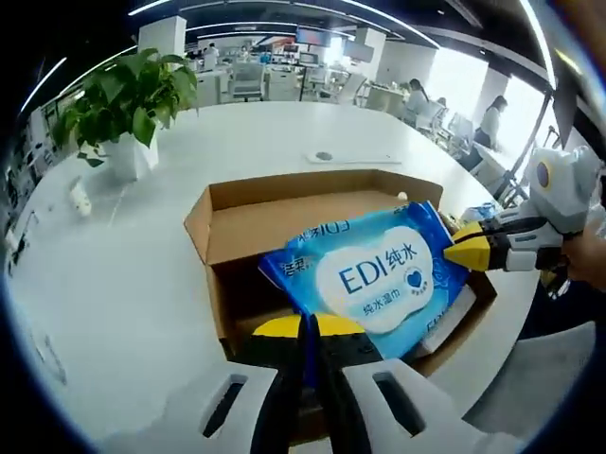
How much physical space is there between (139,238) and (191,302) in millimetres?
158

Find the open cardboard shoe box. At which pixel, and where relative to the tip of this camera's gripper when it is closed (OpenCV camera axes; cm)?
(284, 213), offset (-3.0, -6.5, 13.1)

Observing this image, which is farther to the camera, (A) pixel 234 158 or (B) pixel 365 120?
(B) pixel 365 120

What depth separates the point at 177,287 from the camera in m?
0.208

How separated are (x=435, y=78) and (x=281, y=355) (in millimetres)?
5962

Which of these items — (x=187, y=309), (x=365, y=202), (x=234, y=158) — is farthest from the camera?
(x=234, y=158)

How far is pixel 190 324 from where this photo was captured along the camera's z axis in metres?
0.181

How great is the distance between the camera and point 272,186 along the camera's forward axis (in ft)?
0.991

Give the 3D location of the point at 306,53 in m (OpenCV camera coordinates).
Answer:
(-0.058, -2.724, 2.299)

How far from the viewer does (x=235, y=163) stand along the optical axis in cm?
40.8

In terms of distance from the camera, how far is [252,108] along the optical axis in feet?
2.334

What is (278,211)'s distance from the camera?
0.265 metres

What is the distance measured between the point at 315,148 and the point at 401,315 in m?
0.464

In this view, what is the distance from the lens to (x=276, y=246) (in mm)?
172

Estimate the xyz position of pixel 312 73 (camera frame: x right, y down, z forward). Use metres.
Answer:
(0.072, -3.691, 3.836)

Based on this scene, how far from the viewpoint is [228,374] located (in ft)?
0.163

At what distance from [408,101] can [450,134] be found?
1577mm

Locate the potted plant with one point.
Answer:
[127,104]

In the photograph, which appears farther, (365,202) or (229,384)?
(365,202)

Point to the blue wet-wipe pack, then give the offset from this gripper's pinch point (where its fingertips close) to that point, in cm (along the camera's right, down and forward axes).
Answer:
[384, 274], offset (5.9, -1.3, 1.6)
